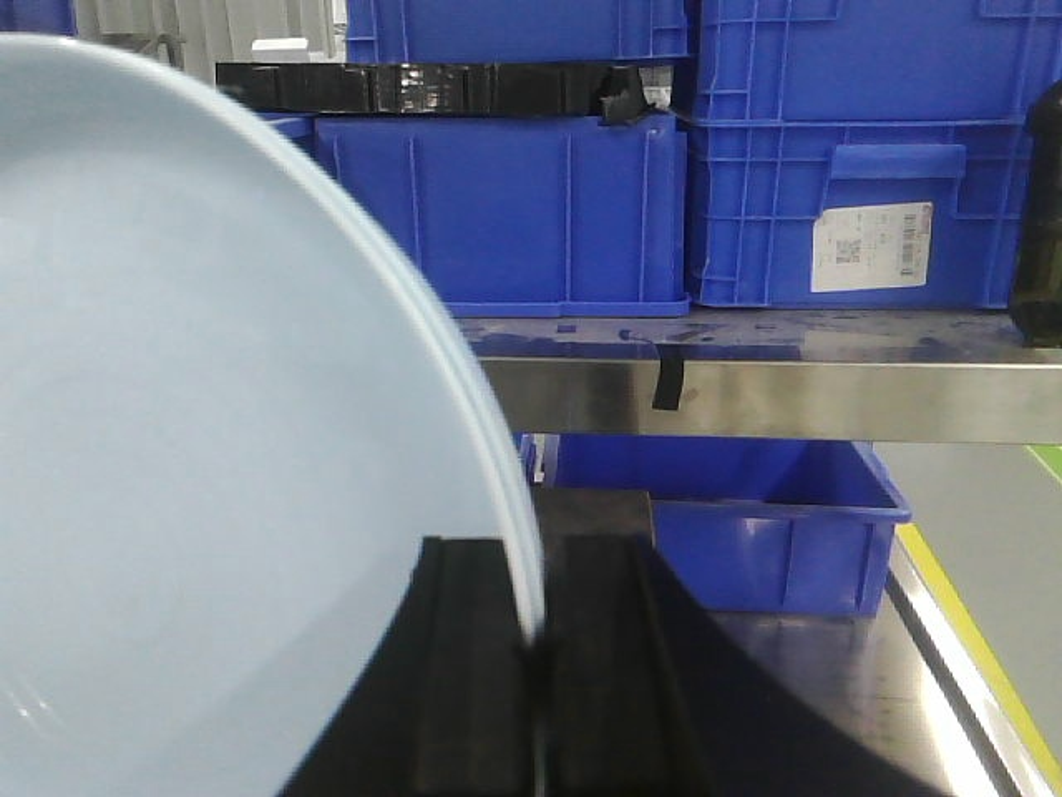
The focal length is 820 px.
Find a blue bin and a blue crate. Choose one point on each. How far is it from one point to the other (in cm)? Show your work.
Blue bin: pixel (389, 32), depth ~ 74.3 cm
Blue crate: pixel (528, 216), depth ~ 75.2 cm
Gap across the image ~ 20.5 cm
Depth gap = 75.2 - 74.3 = 0.9 cm
Straight-line distance = sqrt(gap across the image**2 + depth gap**2) = sqrt(20.5**2 + 0.9**2) = 20.5 cm
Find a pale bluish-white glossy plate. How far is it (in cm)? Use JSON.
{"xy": [249, 407], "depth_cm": 14.2}
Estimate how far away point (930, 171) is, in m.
0.708
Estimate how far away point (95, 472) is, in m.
0.150
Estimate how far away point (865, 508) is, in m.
1.154
